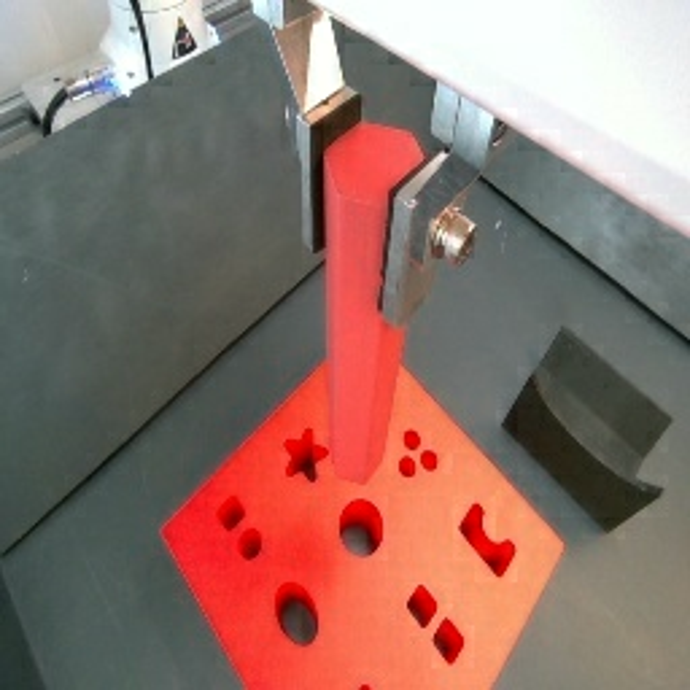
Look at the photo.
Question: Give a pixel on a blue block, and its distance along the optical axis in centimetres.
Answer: Not found.

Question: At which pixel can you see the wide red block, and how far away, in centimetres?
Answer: 365,607, 31 cm

